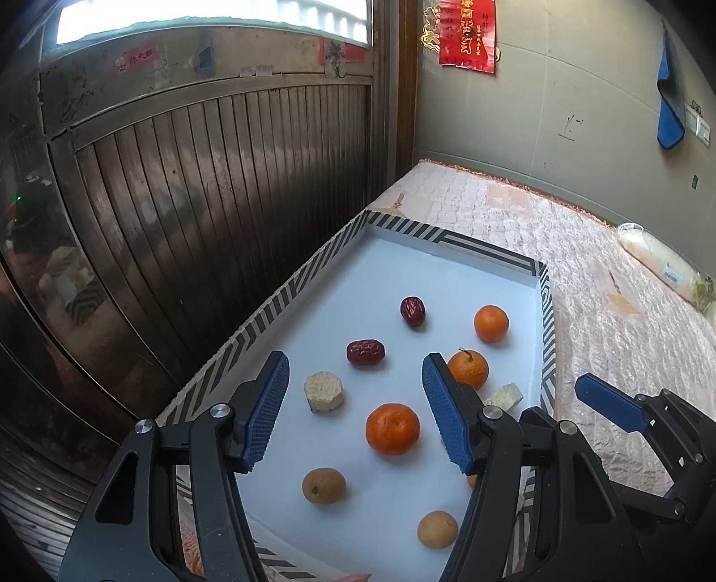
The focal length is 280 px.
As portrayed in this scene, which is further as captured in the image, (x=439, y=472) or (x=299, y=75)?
(x=299, y=75)

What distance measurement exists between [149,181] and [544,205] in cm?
66.1

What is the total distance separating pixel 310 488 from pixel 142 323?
0.237m

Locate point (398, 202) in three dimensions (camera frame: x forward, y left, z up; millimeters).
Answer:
(426, -72, 147)

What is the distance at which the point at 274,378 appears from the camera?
9.7 centimetres

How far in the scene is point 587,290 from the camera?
0.899 feet

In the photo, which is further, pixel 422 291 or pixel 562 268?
pixel 562 268

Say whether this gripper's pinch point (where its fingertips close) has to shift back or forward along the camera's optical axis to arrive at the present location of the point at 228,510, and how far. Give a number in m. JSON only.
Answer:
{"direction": "back", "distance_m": 0.090}

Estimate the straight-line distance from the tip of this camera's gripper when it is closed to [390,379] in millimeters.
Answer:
79

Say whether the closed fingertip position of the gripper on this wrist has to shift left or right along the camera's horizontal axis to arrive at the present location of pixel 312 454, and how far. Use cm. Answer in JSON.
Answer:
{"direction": "left", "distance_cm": 2.7}

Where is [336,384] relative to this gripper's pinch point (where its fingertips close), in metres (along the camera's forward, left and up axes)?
(0.049, 0.012, -0.027)

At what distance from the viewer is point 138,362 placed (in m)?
0.222

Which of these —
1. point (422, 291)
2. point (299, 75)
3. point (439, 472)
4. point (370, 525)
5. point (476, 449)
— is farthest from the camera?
point (299, 75)

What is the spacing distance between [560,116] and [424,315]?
772 mm

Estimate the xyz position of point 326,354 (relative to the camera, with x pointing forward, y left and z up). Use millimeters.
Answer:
(215, 22, -49)

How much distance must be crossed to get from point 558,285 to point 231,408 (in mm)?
361

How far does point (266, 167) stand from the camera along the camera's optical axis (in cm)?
34.3

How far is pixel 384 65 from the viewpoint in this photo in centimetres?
51.7

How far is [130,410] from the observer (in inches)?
8.37

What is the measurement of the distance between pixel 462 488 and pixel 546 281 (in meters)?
0.212

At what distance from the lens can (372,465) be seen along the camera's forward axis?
0.152m

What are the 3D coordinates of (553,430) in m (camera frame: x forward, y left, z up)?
(0.061, -0.062, -0.043)

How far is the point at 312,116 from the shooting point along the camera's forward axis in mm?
387

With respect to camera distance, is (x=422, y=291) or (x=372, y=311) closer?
(x=372, y=311)

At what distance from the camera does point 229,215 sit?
31.3cm

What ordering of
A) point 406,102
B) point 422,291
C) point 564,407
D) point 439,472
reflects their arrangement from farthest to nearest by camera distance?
point 406,102 → point 422,291 → point 564,407 → point 439,472

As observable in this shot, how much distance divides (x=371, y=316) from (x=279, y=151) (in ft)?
0.921
